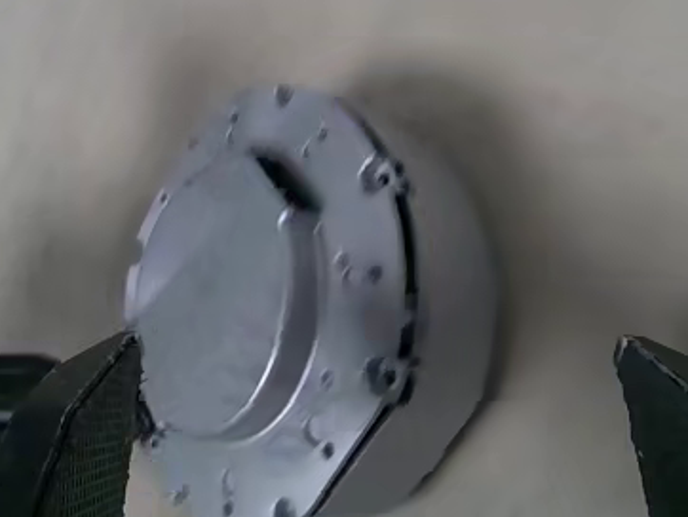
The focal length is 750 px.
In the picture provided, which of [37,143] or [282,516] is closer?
[282,516]

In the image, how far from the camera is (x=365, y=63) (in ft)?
0.600

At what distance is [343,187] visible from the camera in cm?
13.3

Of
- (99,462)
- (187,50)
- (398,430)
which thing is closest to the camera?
(99,462)

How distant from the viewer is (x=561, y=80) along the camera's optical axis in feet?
0.476

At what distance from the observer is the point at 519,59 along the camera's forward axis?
15.3 cm

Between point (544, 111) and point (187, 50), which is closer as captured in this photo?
point (544, 111)

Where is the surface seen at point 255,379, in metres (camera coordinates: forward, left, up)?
(0.128, 0.015, -0.021)

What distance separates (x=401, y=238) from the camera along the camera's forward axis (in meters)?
0.123

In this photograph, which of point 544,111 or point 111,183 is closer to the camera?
point 544,111

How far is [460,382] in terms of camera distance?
13.3 centimetres

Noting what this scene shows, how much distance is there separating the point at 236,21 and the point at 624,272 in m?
0.146

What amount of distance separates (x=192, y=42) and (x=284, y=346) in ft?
0.493

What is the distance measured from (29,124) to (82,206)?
2.98 inches

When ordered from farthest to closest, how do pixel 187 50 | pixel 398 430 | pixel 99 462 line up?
pixel 187 50
pixel 398 430
pixel 99 462

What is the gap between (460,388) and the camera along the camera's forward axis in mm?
134

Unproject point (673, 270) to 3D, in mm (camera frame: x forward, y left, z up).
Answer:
(123, -53, -2)

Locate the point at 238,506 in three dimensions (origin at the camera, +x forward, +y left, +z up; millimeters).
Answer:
(136, 19, -45)

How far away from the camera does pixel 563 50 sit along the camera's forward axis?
0.146m

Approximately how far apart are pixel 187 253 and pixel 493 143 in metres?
0.066

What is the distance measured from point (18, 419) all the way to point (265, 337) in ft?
0.184

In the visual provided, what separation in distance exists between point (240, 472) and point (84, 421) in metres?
0.064

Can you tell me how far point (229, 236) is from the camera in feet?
0.468
